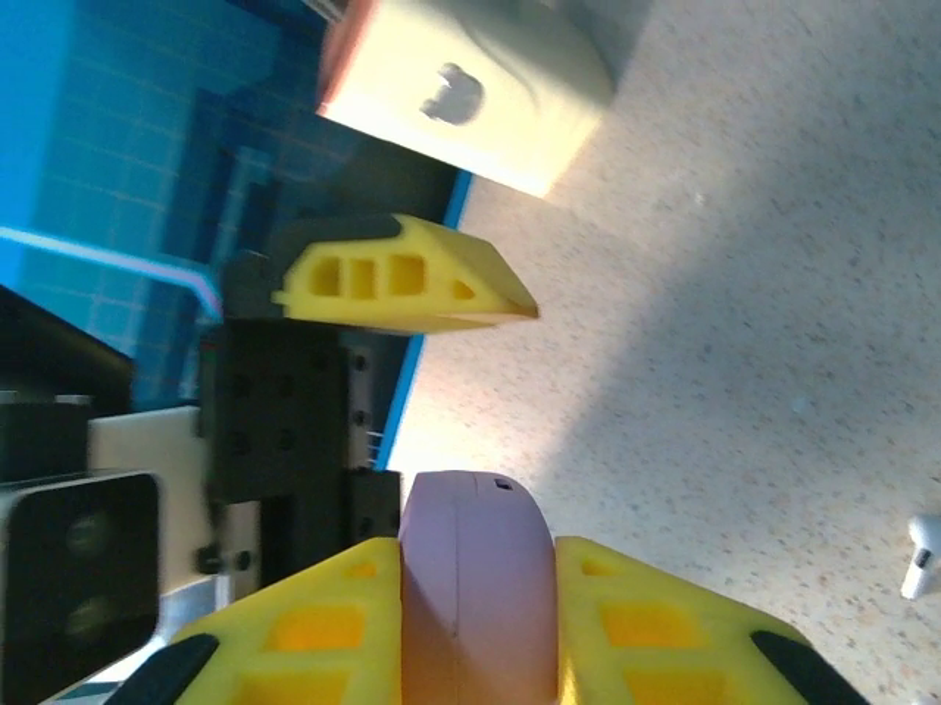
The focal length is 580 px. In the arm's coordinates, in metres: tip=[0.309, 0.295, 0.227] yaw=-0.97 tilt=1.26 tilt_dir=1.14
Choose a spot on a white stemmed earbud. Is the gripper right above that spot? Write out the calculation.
White stemmed earbud: at (913, 586)
Where the gripper would land: right of the picture
Gap right in the picture ≈ -0.026 m
Gap up in the picture ≈ 0.012 m
Picture right, in the arm's axes = (cos(yaw), sin(yaw)) = (cos(-0.97), sin(-0.97)) = (0.565, -0.825)
Picture up, in the arm's axes = (-sin(yaw), cos(yaw)) = (0.825, 0.565)
Move = gap right × picture right + gap up × picture up = -0.026 × (0.565, -0.825) + 0.012 × (0.825, 0.565) = (-0.005, 0.028) m
New position = tip + move = (0.309, 0.295) + (-0.005, 0.028) = (0.304, 0.323) m
Length of the move = √((-0.005)² + 0.028²) = 0.028 m
Lined up (within 0.02 m)? 0.028 ≥ 0.02, so no
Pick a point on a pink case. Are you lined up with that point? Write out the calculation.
Pink case: at (478, 554)
Where the gripper would land: right of the picture
Gap right in the picture ≈ 0.011 m, after correcting for the viewing angle (in raw pixels, the point is left of the landing spot)
Gap up in the picture ≈ 0.001 m
Picture right, in the arm's axes = (cos(yaw), sin(yaw)) = (cos(-0.97), sin(-0.97)) = (0.565, -0.825)
Picture up, in the arm's axes = (-sin(yaw), cos(yaw)) = (0.825, 0.565)
Move = gap right × picture right + gap up × picture up = 0.011 × (0.565, -0.825) + 0.001 × (0.825, 0.565) = (0.007, -0.009) m
New position = tip + move = (0.309, 0.295) + (0.007, -0.009) = (0.316, 0.286) m
Length of the move = √(0.007² + (-0.009)²) = 0.011 m
Lined up (within 0.02 m)? 0.011 < 0.02, so yes
